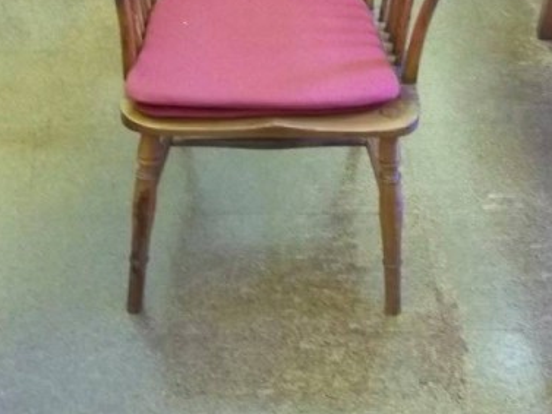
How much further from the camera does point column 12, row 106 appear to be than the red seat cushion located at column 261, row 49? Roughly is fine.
by 0.5 m
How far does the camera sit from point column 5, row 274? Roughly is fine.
2.0 m or so.
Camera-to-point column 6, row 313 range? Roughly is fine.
Approximately 2.0 m.
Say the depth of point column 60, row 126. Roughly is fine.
It's roughly 2.3 m from the lens.
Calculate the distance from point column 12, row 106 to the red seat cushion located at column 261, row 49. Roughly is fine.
Estimated: 0.7 m.
